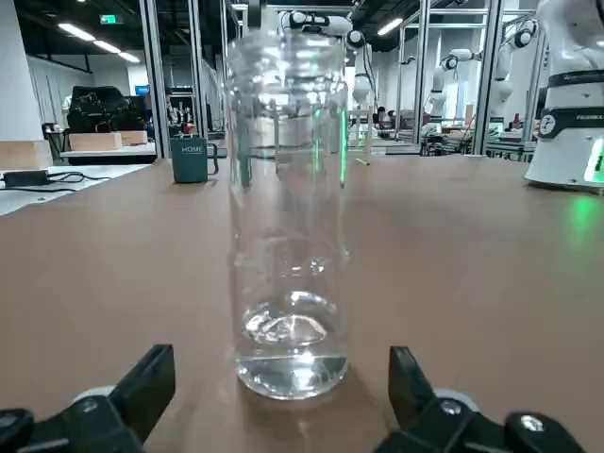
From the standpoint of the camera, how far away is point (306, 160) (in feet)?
0.502

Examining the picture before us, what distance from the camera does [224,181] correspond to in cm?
84.9

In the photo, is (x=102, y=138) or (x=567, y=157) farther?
(x=102, y=138)

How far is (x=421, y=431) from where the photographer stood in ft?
0.273

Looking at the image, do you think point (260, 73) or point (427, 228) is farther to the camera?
point (427, 228)

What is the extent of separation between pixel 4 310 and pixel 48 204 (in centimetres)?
45.5

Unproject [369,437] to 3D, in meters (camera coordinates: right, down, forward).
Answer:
(0.028, 0.088, 0.155)

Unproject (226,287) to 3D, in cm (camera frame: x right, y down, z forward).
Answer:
(-6.5, 4.6, 30.6)

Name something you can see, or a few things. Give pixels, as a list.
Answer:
- glass [284, 394]

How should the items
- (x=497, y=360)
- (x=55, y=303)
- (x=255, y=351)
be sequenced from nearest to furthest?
(x=255, y=351) < (x=497, y=360) < (x=55, y=303)

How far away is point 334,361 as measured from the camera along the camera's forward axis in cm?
18.6

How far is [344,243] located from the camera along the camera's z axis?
41.1 centimetres

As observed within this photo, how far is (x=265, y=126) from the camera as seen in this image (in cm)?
14.9

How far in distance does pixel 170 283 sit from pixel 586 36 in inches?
31.09

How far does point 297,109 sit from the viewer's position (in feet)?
0.480

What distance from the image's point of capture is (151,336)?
0.234 metres

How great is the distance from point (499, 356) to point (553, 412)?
0.044 m

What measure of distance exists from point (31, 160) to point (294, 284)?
144.6cm
